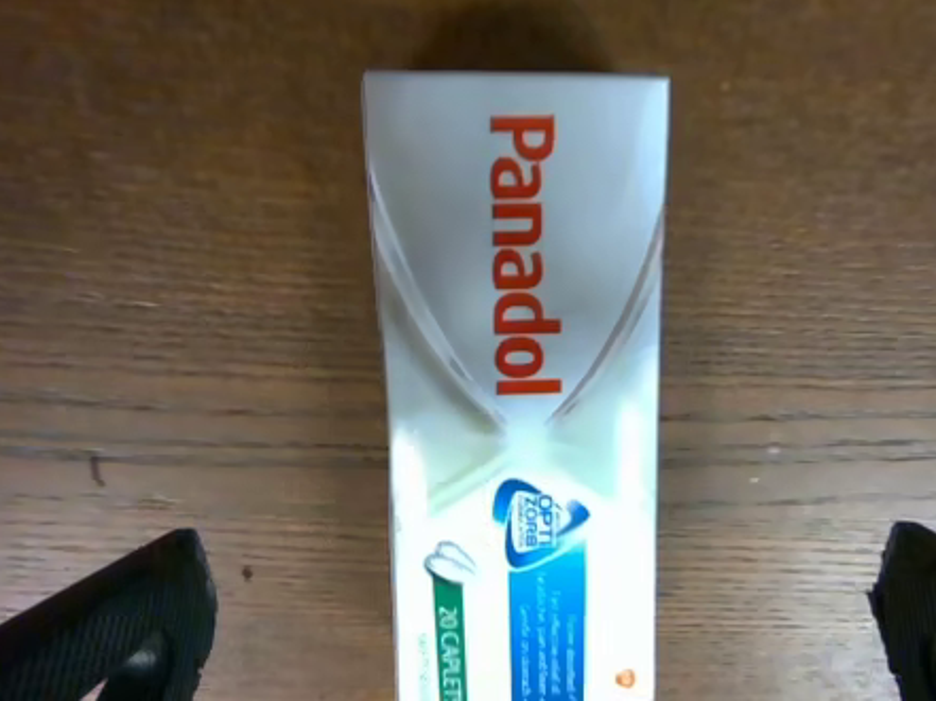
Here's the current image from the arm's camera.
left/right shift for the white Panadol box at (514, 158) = left: 0.6 cm
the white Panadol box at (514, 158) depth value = 11.7 cm
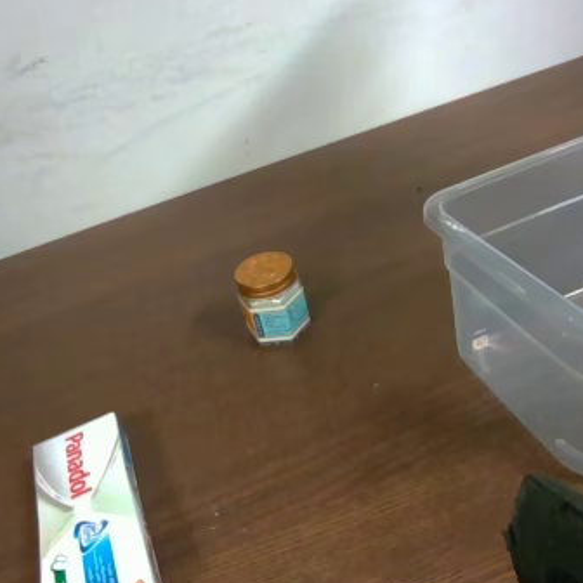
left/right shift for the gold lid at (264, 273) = right: 1.3 cm
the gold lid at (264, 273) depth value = 36.8 cm
